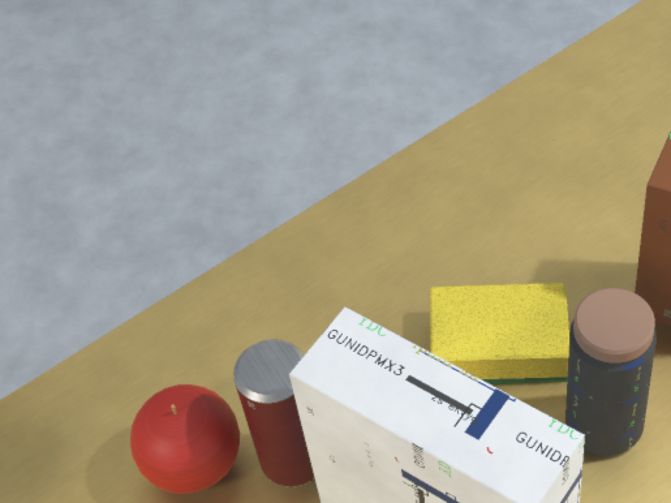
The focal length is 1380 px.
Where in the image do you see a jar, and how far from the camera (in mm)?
(610, 369), 959 mm

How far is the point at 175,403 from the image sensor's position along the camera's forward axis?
1.043 metres

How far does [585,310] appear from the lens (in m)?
0.968

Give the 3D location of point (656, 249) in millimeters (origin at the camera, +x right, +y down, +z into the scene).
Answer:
(247, -1, 1056)

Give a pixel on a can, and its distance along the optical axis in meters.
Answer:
(274, 411), 0.980 meters

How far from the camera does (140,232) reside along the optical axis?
229.9 cm

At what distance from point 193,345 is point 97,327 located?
3.475 feet

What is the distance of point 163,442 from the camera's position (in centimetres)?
102.9

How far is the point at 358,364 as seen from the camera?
87.3 centimetres

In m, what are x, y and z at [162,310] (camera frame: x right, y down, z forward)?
(-0.147, 0.050, 1.190)

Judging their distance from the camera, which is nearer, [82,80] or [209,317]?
[209,317]

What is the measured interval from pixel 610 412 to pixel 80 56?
5.793 feet

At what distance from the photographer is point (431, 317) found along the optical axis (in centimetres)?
110.9

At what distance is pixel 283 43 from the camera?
2.533m

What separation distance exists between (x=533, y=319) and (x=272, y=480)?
240 millimetres

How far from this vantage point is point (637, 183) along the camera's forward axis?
1219 millimetres

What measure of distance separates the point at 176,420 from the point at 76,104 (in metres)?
1.548

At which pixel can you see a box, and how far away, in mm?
[431, 452], 830 mm
